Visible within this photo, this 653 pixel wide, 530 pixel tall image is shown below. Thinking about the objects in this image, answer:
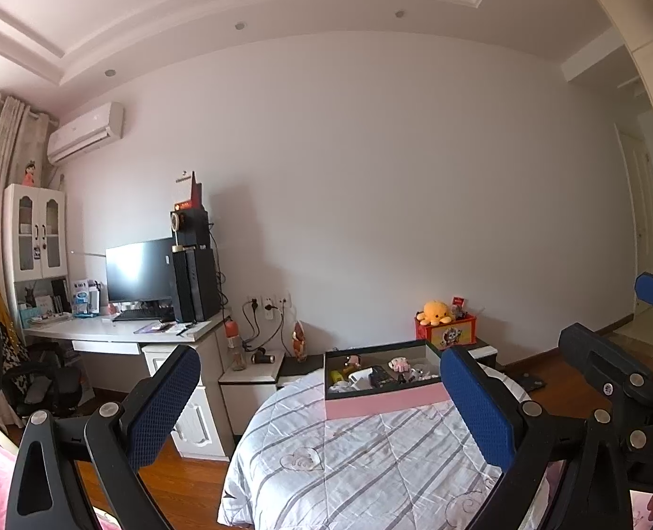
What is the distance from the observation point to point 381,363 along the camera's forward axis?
0.720 meters

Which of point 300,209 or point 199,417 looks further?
point 300,209

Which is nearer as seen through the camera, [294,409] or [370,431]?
[370,431]

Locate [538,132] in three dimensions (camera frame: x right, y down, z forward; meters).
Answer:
(1.663, -1.017, 1.647)

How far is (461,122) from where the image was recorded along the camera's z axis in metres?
1.639

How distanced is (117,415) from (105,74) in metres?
2.529

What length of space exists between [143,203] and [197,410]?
4.387 feet

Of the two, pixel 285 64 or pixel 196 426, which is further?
pixel 285 64

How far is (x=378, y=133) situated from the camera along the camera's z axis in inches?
64.29

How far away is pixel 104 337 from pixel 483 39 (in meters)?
3.256

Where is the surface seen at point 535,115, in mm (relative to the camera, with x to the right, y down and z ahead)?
(1666, -1174, 1641)

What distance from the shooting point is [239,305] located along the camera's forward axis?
5.392ft

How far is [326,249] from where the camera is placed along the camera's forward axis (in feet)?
5.392

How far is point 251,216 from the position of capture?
163.1 cm

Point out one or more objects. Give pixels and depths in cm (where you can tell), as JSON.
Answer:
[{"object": "yellow plush octopus", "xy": [439, 312], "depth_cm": 147.1}, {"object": "shallow pink box", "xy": [387, 401], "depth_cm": 50.1}, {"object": "low white-and-black shelf", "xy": [253, 371], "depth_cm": 137.8}, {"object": "chair", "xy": [37, 376]}, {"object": "white desk", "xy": [120, 331], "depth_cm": 120.2}]

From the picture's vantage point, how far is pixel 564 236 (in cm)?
167.1

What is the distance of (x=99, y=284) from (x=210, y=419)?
1.336 meters

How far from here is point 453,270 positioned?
5.453 ft
